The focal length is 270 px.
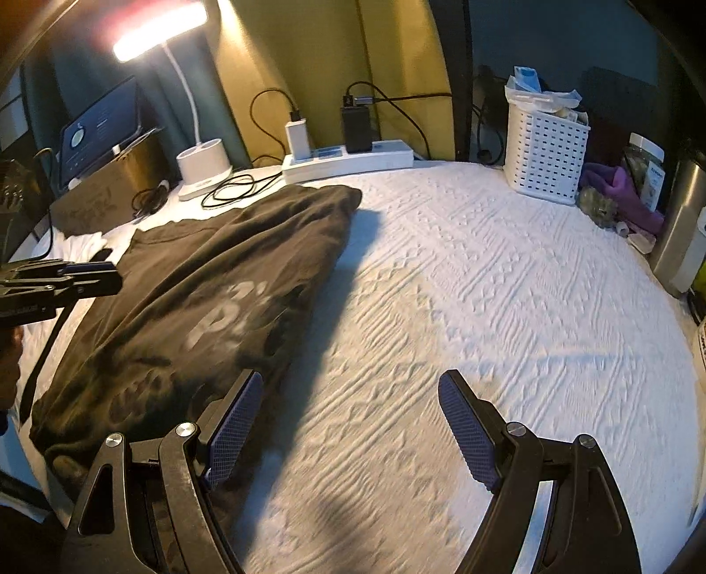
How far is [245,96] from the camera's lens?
31.0 centimetres

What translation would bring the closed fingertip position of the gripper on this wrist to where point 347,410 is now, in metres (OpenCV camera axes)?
(-0.003, 0.023, 0.014)

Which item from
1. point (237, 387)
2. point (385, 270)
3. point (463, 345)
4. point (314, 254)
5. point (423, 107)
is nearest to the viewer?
point (237, 387)

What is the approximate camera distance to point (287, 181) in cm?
34.7

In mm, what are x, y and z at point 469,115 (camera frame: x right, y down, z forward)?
(167, -262, 288)

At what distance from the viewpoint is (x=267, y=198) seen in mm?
245

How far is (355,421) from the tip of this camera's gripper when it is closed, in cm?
3.0

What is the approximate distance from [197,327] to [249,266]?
59mm

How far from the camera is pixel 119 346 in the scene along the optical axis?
142 millimetres

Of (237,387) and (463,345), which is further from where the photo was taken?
(463,345)

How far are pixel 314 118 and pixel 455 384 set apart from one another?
0.405 metres

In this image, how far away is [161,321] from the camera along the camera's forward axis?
155 millimetres

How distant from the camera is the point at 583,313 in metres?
0.154

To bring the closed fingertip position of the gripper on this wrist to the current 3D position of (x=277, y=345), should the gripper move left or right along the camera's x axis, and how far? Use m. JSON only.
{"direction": "left", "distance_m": 0.042}

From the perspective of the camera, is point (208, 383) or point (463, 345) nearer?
point (208, 383)

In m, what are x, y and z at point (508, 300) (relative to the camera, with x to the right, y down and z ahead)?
(0.116, -0.001, 0.175)

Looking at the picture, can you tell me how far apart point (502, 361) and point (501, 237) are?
0.134 metres

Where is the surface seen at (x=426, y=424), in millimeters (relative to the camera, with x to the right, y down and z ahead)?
(41, 65, 132)

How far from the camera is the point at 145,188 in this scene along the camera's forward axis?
0.369m

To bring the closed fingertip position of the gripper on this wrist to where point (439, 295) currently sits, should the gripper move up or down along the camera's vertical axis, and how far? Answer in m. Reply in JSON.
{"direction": "up", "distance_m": 0.042}

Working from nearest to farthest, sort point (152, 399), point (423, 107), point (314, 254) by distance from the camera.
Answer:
point (152, 399)
point (314, 254)
point (423, 107)

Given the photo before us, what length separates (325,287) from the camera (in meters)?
0.208

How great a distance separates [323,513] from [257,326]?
0.110 metres

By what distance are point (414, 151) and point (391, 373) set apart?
1.156ft

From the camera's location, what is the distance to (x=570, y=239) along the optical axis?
21.0 centimetres

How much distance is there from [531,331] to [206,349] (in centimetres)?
20.7

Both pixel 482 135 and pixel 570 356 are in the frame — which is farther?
pixel 482 135
